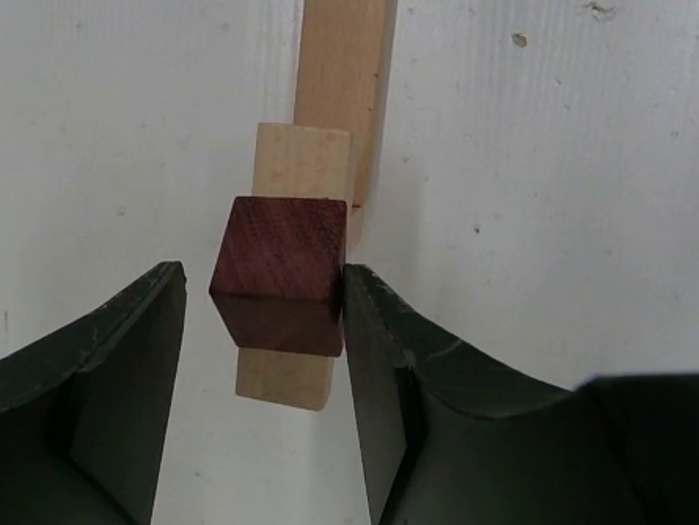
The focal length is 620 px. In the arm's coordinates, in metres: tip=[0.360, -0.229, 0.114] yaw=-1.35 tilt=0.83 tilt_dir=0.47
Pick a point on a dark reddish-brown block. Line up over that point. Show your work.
Dark reddish-brown block: pixel (275, 280)
Spot straight below the gripper: (258, 277)
Gap right in the picture ≈ 0.006 m
Gap up in the picture ≈ 0.001 m
Picture right, in the arm's axes = (cos(yaw), sin(yaw)) = (cos(-1.35), sin(-1.35)) = (0.219, -0.976)
Picture up, in the arm's axes = (-sin(yaw), cos(yaw)) = (0.976, 0.219)
Move = gap right · picture right + gap up · picture up = 0.006 · (0.219, -0.976) + 0.001 · (0.976, 0.219) = (0.002, -0.006) m
New position = tip + move = (0.360, -0.229) + (0.002, -0.006) = (0.362, -0.235) m
Distance to move = √(0.002² + (-0.006)²) = 0.006 m
Lined up already (within 0.02 m)? 0.006 < 0.02, so yes
